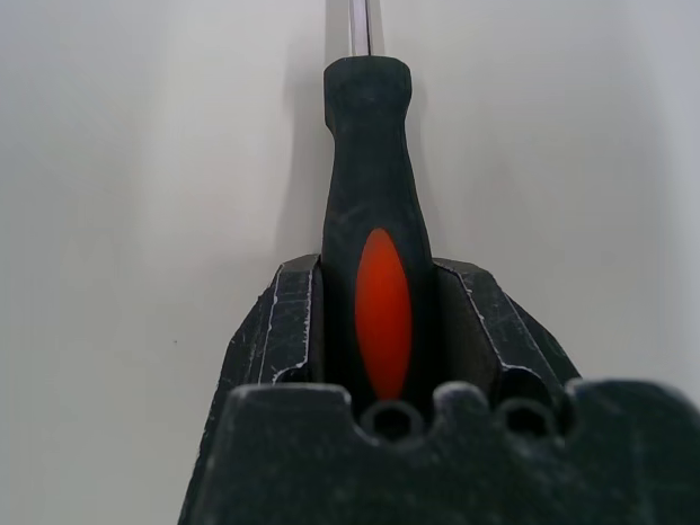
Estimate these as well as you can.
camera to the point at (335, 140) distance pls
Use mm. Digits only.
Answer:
110
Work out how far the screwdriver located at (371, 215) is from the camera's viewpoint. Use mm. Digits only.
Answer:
95
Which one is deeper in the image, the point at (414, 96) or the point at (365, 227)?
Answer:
point at (414, 96)
